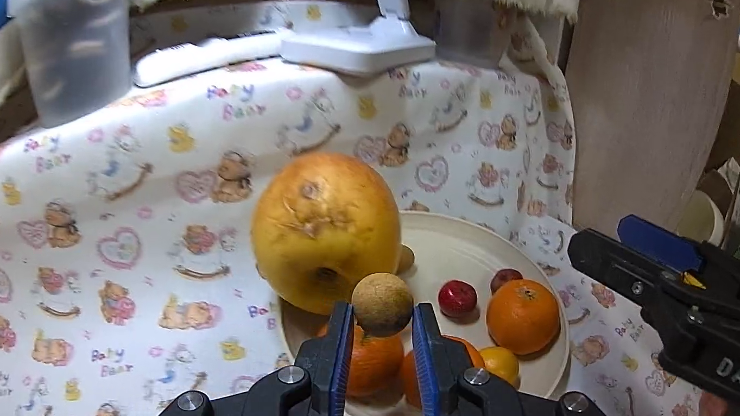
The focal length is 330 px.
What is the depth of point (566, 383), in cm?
18.3
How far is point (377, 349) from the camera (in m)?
0.163
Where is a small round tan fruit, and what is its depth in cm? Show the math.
Position in the image: (381, 300)
Opposite edges: (375, 273), (391, 335)
Size in pixels = √((391 - 375)² + (335 - 273)²) = 64 px
True size ≈ 2.4 cm
Depth = focal length × true size / size in pixels = 330 × 2.4 / 64 = 12.4 cm
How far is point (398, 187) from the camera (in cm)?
28.8
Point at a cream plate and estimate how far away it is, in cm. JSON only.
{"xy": [451, 249], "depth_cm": 28.0}
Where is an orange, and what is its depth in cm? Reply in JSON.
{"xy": [523, 322], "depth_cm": 18.3}
